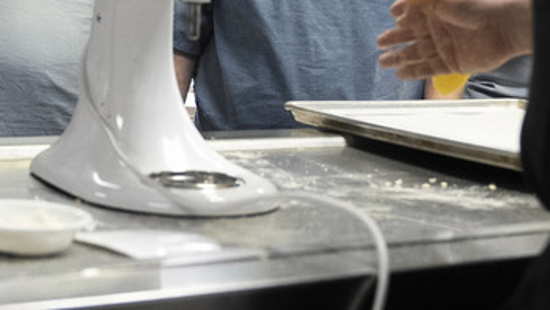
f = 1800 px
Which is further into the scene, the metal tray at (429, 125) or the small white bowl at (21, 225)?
The metal tray
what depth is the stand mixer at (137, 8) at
190.8 cm
